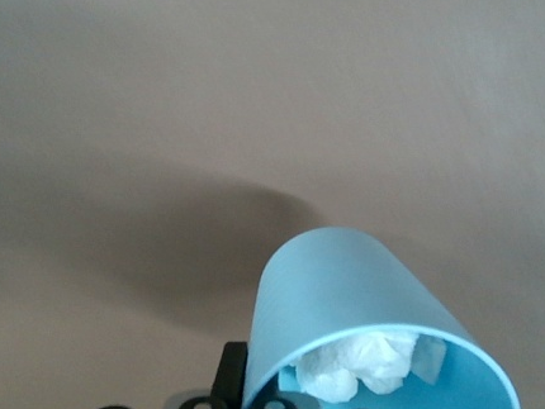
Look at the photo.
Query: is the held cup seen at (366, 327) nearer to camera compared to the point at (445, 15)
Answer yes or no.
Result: yes
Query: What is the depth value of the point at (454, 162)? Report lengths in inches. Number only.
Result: 9.2
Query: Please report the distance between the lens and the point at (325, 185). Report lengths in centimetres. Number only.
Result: 23.7
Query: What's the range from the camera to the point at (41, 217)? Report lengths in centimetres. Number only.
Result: 23.9
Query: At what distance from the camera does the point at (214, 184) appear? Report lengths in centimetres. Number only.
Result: 23.6
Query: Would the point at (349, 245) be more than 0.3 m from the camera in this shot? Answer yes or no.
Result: no
